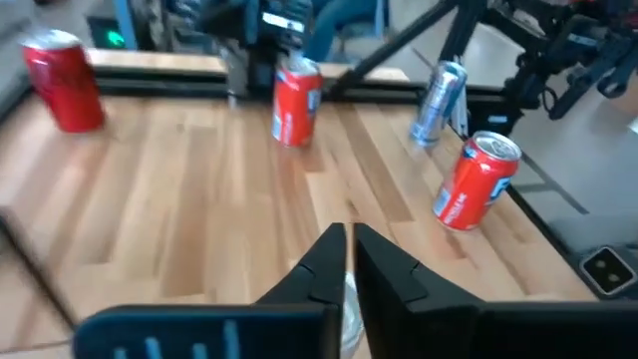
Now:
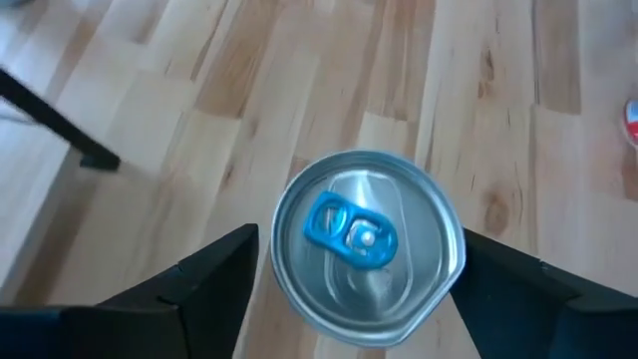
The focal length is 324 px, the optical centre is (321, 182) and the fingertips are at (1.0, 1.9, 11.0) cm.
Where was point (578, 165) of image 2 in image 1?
[427, 249]
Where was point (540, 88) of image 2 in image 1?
[387, 211]
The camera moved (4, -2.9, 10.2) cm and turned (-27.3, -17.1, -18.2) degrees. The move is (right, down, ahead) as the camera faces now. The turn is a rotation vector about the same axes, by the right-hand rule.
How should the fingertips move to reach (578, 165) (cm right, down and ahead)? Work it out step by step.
Match in image 1: (427, 249)
Lens distortion: small, but there's too little parallax to triangulate reliably
Depth by eye: about 25.0 cm
Right of the camera: about 20.2 cm
Down from the camera: about -1.4 cm
Offset = (right, down, depth) - fingertips = (20.2, -1.4, 25.0) - (1.0, 1.9, 11.0) = (19.2, -3.3, 14.0) cm
Between the fingers? no
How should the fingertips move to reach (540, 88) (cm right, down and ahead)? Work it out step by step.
Match in image 1: (387, 211)
Lens distortion: small, but there's too little parallax to triangulate reliably
Depth by eye: about 26.9 cm
Right of the camera: about 18.5 cm
Down from the camera: about -7.9 cm
Offset = (right, down, depth) - fingertips = (18.5, -7.9, 26.9) - (1.0, 1.9, 11.0) = (17.5, -9.8, 15.9) cm
Between the fingers? no
